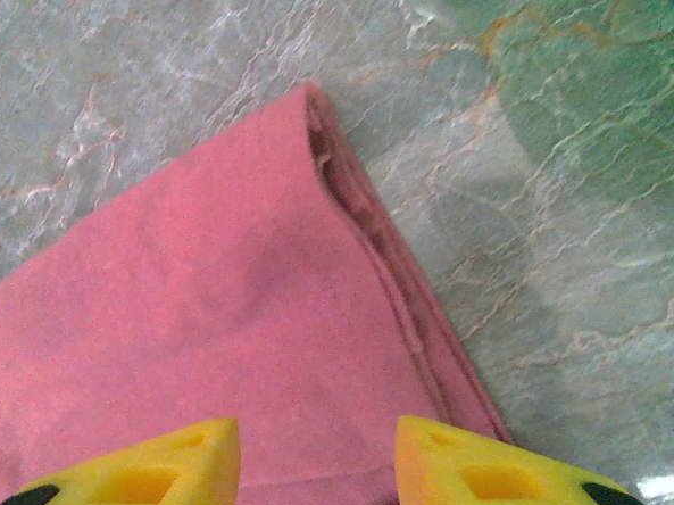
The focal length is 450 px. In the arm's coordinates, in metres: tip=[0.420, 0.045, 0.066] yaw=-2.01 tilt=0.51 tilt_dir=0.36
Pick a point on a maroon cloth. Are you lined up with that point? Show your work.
Maroon cloth: at (248, 287)
Going straight down, the gripper lands at: (370, 370)
Offset right in the picture ≈ -0.034 m
Offset up in the picture ≈ 0.025 m
Picture right, in the arm's axes = (cos(yaw), sin(yaw)) = (cos(-2.01), sin(-2.01)) = (-0.425, -0.905)
Picture up, in the arm's axes = (-sin(yaw), cos(yaw)) = (0.905, -0.425)
Move = offset right × picture right + offset up × picture up = -0.034 × (-0.425, -0.905) + 0.025 × (0.905, -0.425) = (0.037, 0.020) m
Target = tip + move = (0.420, 0.045) + (0.037, 0.020) = (0.457, 0.065) m
Distance to move = √(0.037² + 0.020²) = 0.042 m
Lined up (within 0.02 m)? 0.042 ≥ 0.02, so no
